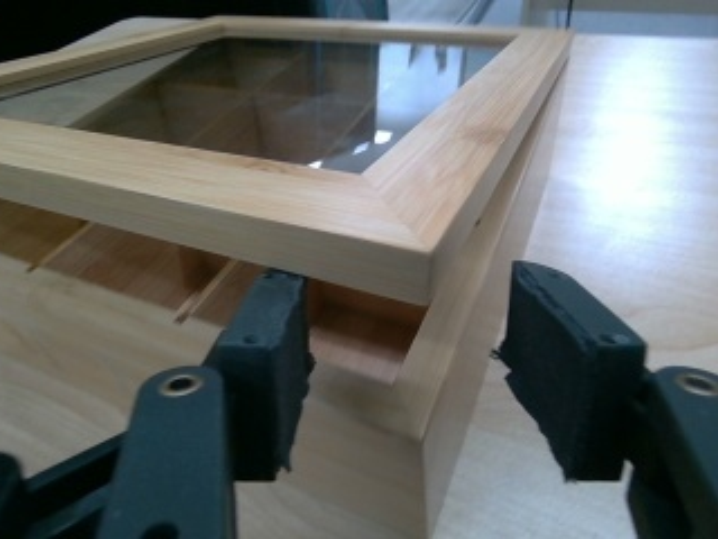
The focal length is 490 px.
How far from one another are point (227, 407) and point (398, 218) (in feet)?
0.15

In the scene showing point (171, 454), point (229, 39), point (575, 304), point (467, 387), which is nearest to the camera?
point (171, 454)

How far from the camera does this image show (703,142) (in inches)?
12.10

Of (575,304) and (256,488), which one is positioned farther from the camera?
(256,488)

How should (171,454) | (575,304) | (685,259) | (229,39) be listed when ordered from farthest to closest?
(229,39) > (685,259) > (575,304) > (171,454)

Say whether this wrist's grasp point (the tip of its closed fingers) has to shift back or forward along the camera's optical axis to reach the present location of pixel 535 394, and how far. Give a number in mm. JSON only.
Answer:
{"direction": "back", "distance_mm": 26}

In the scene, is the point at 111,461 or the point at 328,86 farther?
the point at 328,86

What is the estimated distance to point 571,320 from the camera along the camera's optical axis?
7.5 centimetres

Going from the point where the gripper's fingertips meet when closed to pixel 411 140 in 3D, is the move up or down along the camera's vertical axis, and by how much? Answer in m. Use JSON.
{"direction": "up", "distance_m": 0.043}

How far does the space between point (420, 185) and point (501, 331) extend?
138 millimetres

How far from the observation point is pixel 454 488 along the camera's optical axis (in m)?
0.17

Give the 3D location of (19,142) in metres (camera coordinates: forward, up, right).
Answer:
(0.150, 0.039, -0.104)

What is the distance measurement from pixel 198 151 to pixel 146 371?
89mm

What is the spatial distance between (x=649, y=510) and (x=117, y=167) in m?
0.13

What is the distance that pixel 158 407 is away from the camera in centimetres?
6.2

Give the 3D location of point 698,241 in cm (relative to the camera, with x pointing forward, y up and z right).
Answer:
(24.5, 1.4, 17.5)

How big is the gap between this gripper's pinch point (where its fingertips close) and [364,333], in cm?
12.2

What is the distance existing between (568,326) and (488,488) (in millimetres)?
121

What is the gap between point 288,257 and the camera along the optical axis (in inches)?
3.76

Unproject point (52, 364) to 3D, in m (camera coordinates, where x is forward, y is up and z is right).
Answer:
(0.224, -0.044, -0.140)

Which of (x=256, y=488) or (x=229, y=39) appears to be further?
(x=229, y=39)

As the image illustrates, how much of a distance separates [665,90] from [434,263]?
0.38 m

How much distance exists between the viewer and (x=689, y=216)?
0.849 feet

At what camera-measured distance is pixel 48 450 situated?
0.680 ft

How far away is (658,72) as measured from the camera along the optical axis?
38.3cm

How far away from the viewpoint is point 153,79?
275 mm

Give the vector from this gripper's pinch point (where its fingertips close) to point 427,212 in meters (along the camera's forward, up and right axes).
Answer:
(-0.019, 0.017, 0.002)
